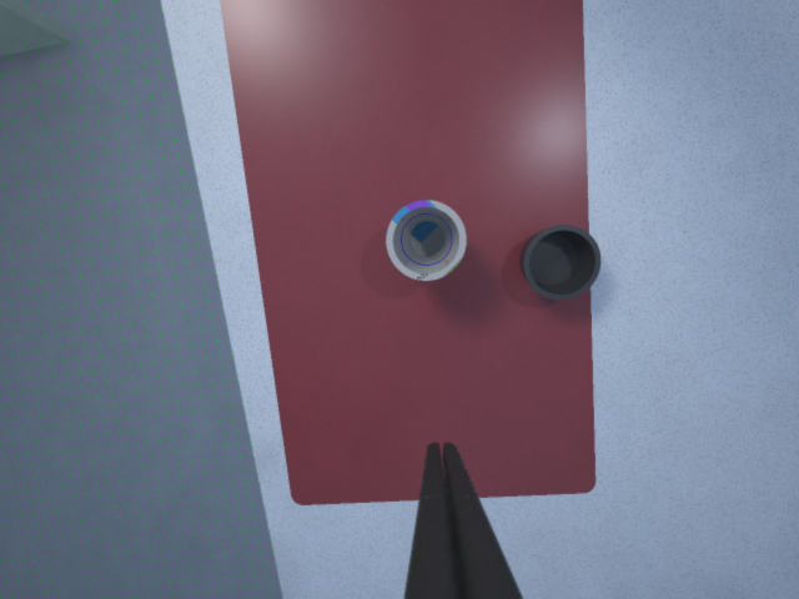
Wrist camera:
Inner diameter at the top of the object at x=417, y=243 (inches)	1.8
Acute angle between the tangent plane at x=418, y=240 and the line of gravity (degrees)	89
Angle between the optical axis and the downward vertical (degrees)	10
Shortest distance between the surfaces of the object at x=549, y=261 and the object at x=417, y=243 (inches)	1.9
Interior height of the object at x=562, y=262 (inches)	1.2
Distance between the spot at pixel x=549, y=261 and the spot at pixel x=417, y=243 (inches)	4.2
